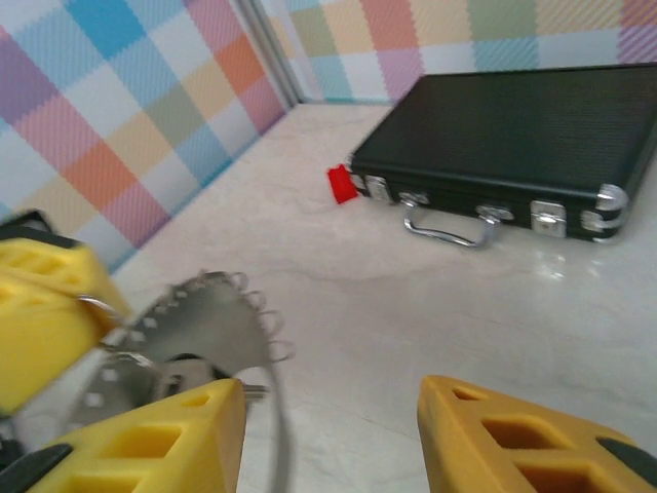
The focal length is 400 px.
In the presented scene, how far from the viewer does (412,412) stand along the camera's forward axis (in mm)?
330

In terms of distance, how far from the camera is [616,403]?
0.279 metres

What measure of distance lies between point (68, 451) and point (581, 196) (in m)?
0.377

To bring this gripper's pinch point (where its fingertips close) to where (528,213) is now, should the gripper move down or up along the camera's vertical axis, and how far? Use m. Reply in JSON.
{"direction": "up", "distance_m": 0.068}

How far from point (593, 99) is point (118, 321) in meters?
0.465

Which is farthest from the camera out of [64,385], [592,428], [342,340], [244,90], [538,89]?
[244,90]

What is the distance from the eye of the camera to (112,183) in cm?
69.6

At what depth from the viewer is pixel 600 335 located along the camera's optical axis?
0.312 metres

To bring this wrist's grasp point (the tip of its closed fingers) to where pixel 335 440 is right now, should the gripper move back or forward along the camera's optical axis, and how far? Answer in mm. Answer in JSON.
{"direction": "forward", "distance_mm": 247}

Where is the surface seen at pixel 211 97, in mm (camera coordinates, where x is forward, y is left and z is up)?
(783, 218, 294)

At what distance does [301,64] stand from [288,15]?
0.314 ft

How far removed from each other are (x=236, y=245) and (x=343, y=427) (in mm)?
326

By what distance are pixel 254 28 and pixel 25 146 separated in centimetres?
46.2

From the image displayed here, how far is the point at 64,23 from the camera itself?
23.39 inches

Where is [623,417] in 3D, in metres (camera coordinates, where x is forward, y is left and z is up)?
(0.272, -0.204, -0.115)

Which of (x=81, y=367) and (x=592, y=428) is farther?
(x=81, y=367)

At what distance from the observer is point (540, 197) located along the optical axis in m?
0.356

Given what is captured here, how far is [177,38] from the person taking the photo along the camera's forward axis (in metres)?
0.710

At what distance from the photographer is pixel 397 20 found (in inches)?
24.04

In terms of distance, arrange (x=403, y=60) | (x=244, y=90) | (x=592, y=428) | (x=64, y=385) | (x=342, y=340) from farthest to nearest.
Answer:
(x=244, y=90) → (x=403, y=60) → (x=64, y=385) → (x=342, y=340) → (x=592, y=428)

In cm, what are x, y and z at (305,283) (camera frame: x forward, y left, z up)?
(48.2, 2.2, -4.3)

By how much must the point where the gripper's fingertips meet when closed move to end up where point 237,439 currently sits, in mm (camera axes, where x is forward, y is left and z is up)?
(-2, 21, -8)

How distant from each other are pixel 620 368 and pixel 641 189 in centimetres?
19.4

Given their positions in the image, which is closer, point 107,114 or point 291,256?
point 291,256

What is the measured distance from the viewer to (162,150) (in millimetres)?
743

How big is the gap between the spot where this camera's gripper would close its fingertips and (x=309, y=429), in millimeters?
291

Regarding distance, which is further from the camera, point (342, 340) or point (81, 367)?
point (81, 367)
